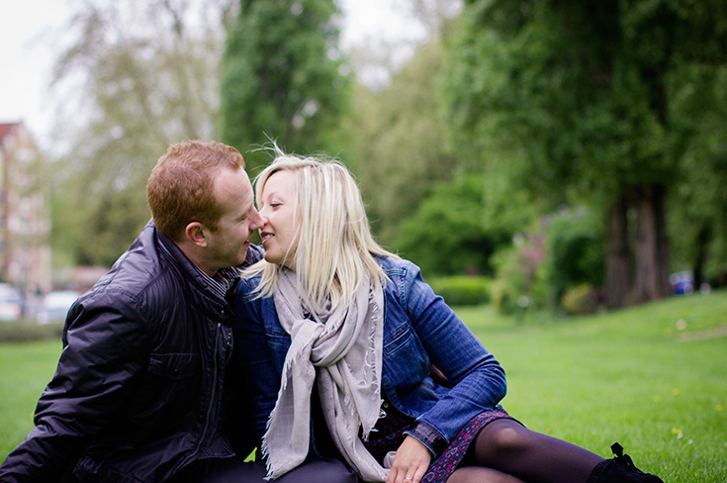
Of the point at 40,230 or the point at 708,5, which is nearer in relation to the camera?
the point at 708,5

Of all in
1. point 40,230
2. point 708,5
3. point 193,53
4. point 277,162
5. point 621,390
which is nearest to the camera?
point 277,162

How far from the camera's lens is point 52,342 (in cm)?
1843

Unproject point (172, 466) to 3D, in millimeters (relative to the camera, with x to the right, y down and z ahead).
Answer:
(-806, 950, 3145)

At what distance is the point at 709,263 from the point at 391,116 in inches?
688

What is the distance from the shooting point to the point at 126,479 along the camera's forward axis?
3.13 metres

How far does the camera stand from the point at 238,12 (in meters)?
24.5

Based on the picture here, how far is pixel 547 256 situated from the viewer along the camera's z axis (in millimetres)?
24893

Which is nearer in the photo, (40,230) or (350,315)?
(350,315)

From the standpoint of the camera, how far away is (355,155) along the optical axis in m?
24.6

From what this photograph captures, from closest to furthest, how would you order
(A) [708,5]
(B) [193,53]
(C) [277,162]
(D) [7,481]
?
(D) [7,481], (C) [277,162], (A) [708,5], (B) [193,53]

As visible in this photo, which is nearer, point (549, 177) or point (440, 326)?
point (440, 326)

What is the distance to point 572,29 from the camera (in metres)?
19.2

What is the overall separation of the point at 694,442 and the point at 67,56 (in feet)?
79.9

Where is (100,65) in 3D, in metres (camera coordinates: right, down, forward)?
(-8.86, -5.91, 25.14)

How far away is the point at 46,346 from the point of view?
17.1 metres

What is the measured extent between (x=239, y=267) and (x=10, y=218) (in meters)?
75.3

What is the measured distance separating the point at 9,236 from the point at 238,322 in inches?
2408

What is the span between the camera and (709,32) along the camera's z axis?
704 inches

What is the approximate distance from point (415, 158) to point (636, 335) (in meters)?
23.2

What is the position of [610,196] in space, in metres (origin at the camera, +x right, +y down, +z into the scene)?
(6.47, -1.18, 19.90)

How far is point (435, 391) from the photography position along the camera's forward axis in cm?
336

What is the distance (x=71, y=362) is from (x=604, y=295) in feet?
74.8
